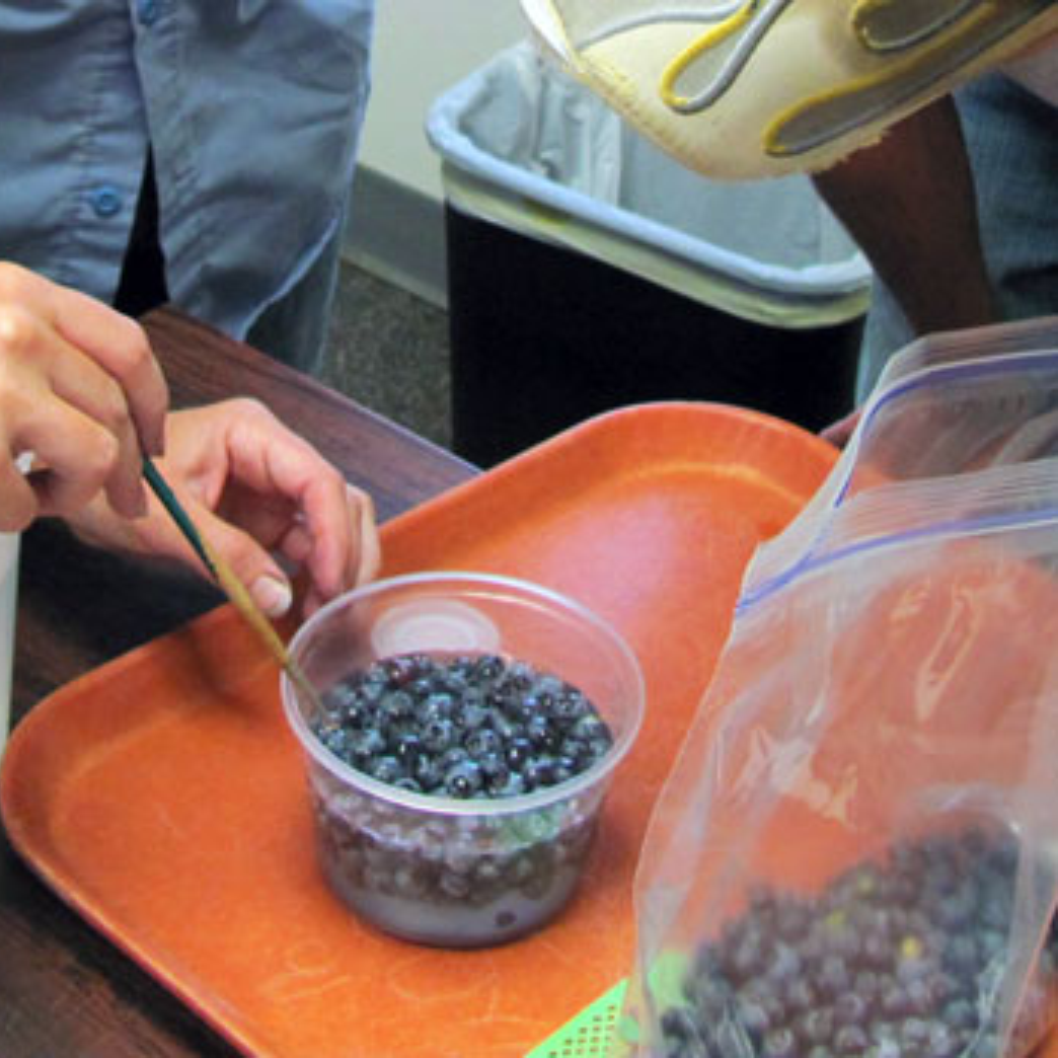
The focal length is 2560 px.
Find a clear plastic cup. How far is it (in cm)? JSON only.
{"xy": [451, 834], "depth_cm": 78.6}
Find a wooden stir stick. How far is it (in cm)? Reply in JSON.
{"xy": [229, 582], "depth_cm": 86.0}
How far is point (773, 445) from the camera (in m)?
1.017
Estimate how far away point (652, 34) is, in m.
0.646
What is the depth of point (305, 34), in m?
1.055
